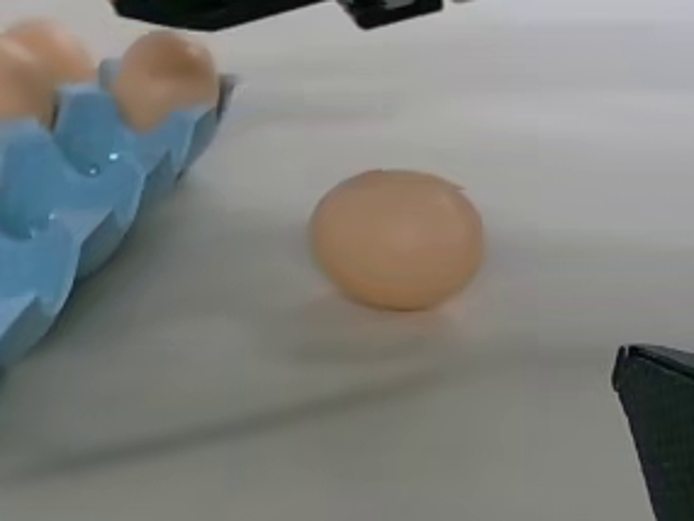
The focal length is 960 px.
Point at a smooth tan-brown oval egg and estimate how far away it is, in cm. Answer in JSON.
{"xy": [398, 232], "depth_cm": 26.5}
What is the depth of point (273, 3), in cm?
27.0
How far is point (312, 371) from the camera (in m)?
0.24
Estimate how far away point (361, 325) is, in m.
0.26
